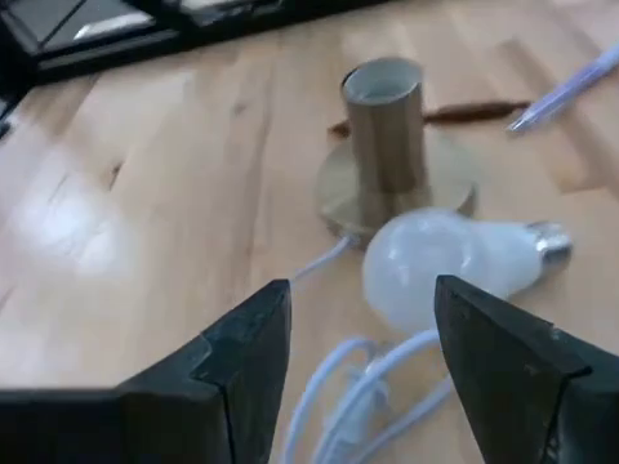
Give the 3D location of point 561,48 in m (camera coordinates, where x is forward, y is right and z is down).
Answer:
(0.330, 0.207, -0.151)

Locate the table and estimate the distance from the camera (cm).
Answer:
(108, 219), 32.1 cm

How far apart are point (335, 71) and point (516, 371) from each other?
1.222ft

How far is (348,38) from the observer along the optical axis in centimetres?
43.8

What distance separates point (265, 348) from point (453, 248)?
10.9cm

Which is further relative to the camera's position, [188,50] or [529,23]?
[188,50]

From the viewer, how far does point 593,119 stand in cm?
26.5

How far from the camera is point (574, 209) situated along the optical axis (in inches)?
8.66

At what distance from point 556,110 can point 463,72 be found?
3.51 inches

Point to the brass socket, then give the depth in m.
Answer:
[390, 129], 0.211 m

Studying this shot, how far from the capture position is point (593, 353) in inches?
2.50

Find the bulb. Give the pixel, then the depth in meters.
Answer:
[449, 263], 0.160 meters

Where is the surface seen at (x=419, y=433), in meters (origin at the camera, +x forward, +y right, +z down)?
(0.164, 0.044, 0.080)

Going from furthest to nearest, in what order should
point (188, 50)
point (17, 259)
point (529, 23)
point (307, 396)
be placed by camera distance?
point (188, 50), point (529, 23), point (17, 259), point (307, 396)

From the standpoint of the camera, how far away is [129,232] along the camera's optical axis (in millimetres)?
304

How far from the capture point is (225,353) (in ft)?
0.219

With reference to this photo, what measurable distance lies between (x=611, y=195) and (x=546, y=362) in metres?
0.209

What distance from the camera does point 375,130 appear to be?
213 millimetres

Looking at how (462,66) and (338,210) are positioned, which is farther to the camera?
(462,66)

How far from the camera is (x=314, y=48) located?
442 mm
